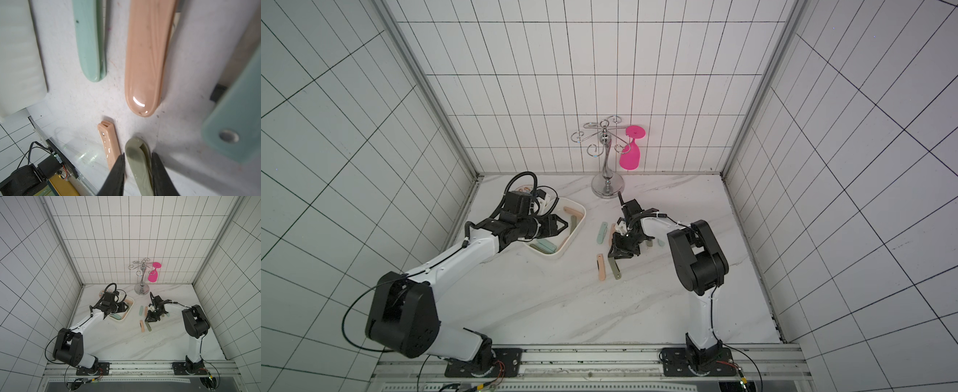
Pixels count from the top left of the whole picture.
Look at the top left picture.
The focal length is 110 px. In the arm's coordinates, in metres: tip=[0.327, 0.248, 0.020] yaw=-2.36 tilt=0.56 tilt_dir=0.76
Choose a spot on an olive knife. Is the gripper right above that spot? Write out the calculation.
Olive knife: at (134, 149)
Spot straight below the gripper: (138, 160)
Gap right in the picture ≈ -0.004 m
Gap up in the picture ≈ 0.012 m
Picture right, in the arm's axes = (cos(yaw), sin(yaw)) = (cos(-2.36), sin(-2.36)) = (-0.710, -0.704)
Picture up, in the arm's axes = (-sin(yaw), cos(yaw)) = (0.704, -0.710)
Move = gap right × picture right + gap up × picture up = -0.004 × (-0.710, -0.704) + 0.012 × (0.704, -0.710) = (0.011, -0.006) m
Goal = tip + move = (0.327, 0.248) + (0.011, -0.006) = (0.338, 0.242) m
Distance to move = √(0.011² + (-0.006)²) = 0.013 m
Lined up (within 0.02 m)? 0.013 < 0.02, so yes
